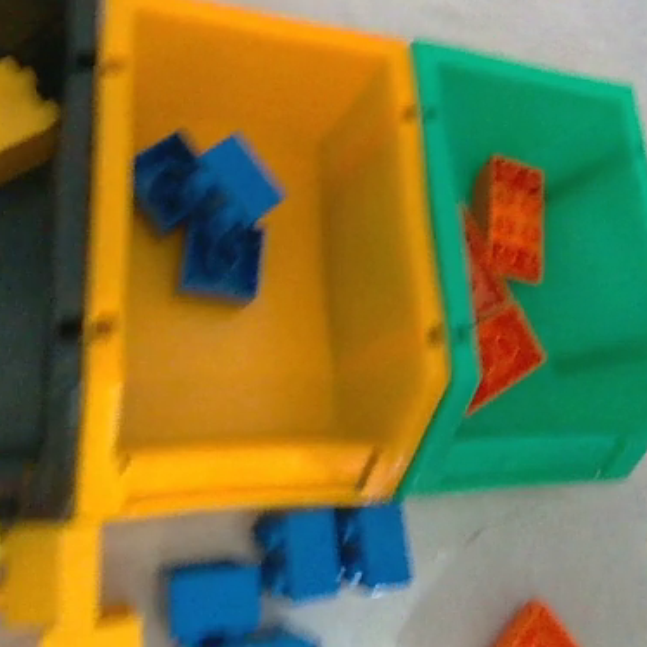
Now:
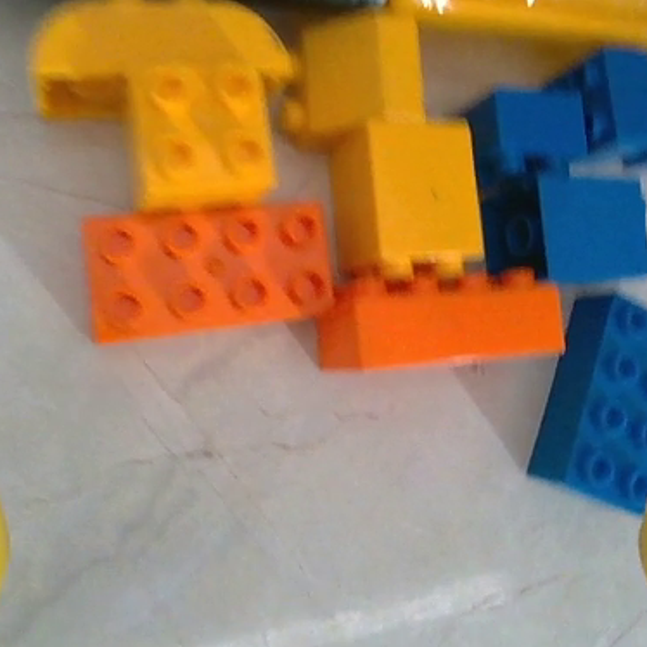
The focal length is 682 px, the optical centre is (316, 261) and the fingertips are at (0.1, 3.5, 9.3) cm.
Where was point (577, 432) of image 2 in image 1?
out of view
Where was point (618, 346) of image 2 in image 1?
out of view
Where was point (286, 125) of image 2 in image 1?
out of view
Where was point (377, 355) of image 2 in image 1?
out of view
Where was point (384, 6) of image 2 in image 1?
[66, 521]
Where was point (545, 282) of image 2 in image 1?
out of view
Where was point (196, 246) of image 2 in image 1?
out of view
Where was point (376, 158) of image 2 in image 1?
out of view
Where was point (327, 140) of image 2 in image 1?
[24, 631]
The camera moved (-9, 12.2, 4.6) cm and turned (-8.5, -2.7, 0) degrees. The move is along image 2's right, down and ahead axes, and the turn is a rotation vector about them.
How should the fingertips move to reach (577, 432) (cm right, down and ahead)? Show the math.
In image 1: out of view, so can't triangulate
Depth by eye ≈ 20.5 cm
Right of the camera = (x - centre x) × depth / focal length = (577 - 316) × 20.5 / 682 = 7.8 cm
Down from the camera = (y - centre y) × depth / focal length = (432 - 261) × 20.5 / 682 = 5.1 cm
From the fingertips = (right, down, depth) - fingertips = (7.8, 5.1, 20.5) - (0.1, 3.5, 9.3) = (7.7, 1.6, 11.2) cm
Between the fingers? no
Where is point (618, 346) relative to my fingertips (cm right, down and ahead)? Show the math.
In image 1: out of view, so can't triangulate
Depth by eye ≈ 21.3 cm
Right of the camera = (x - centre x) × depth / focal length = (618 - 316) × 21.3 / 682 = 9.4 cm
Down from the camera = (y - centre y) × depth / focal length = (346 - 261) × 21.3 / 682 = 2.7 cm
From the fingertips = (right, down, depth) - fingertips = (9.4, 2.7, 21.3) - (0.1, 3.5, 9.3) = (9.3, -0.8, 12.0) cm
Between the fingers? no
